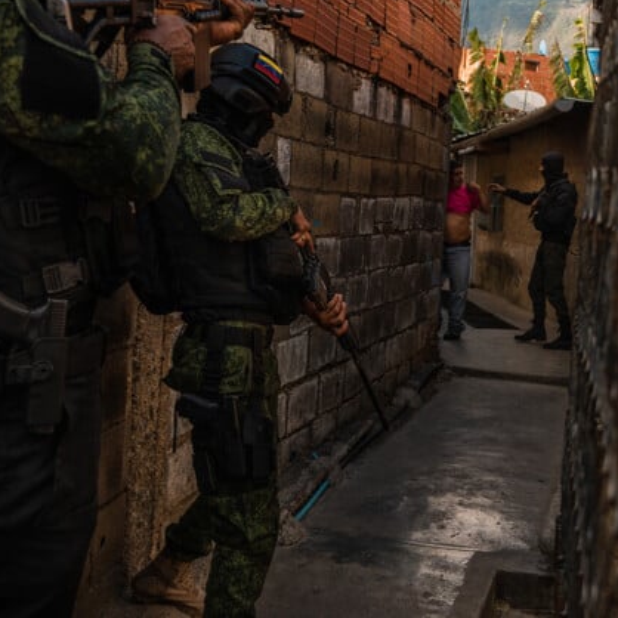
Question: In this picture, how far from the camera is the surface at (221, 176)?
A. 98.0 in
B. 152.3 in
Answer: A

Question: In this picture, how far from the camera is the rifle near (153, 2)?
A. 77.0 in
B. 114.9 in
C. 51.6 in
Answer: A

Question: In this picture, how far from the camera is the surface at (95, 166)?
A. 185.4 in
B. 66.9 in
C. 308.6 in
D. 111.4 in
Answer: B

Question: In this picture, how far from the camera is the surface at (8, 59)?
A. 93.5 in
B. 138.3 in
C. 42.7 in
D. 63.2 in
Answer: D

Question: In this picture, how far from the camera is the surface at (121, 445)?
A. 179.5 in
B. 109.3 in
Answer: B

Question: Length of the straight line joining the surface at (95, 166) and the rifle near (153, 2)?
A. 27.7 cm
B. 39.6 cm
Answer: B

